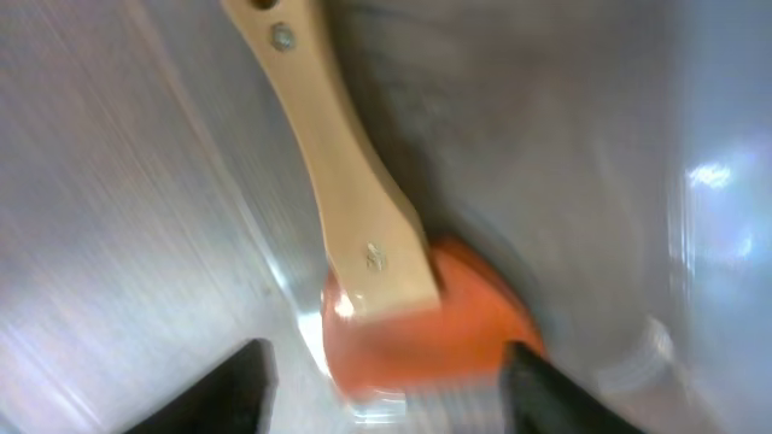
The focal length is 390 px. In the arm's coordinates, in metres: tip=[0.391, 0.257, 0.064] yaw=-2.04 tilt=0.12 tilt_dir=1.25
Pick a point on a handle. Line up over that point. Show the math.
Handle: at (370, 223)
Where the gripper would land: (399, 257)
Offset right in the image ≈ -0.009 m
Offset up in the image ≈ 0.012 m
Image right, in the arm's axes = (cos(yaw), sin(yaw)) = (cos(-2.04), sin(-2.04)) = (-0.452, -0.892)
Image up, in the arm's axes = (-sin(yaw), cos(yaw)) = (0.892, -0.452)
Move = offset right × image right + offset up × image up = -0.009 × (-0.452, -0.892) + 0.012 × (0.892, -0.452) = (0.015, 0.003) m
Goal = tip + move = (0.391, 0.257) + (0.015, 0.003) = (0.406, 0.260) m
Length of the move = √(0.015² + 0.003²) = 0.015 m
Lined up already (within 0.02 m)? 0.015 < 0.02, so yes
